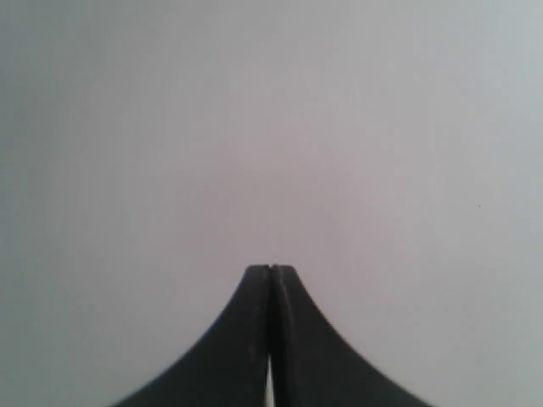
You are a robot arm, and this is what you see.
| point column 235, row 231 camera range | 69.8 cm |
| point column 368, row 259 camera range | 70.6 cm |
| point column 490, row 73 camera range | 73.1 cm |
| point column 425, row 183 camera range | 71.6 cm |
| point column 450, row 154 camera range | 72.0 cm |
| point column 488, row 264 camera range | 71.5 cm |
